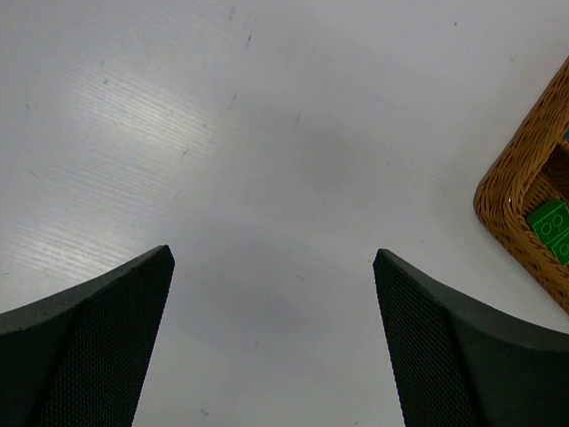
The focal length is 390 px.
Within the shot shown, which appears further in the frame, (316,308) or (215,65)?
(316,308)

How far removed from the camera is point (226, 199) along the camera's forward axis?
1.199 ft

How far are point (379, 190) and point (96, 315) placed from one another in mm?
343

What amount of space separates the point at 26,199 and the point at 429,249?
0.389 meters

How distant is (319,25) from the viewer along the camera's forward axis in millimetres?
371

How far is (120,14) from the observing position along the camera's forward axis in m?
0.329

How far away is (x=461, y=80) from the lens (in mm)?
412

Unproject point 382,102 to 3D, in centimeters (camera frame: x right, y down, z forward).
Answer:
(10.0, -11.3, 39.3)

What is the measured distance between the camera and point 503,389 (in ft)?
0.202

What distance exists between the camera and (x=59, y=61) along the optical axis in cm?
32.2

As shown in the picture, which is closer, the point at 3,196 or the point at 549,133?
the point at 3,196

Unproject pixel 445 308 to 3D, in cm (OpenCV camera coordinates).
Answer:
(3.7, 2.2, 8.9)

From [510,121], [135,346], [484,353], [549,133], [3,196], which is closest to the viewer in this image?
[484,353]

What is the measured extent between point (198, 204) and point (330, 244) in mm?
137

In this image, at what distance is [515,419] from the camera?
62 mm

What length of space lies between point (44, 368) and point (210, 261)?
29.4 cm

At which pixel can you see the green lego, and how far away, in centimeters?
[553, 230], 42.2 centimeters

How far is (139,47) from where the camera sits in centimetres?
33.5
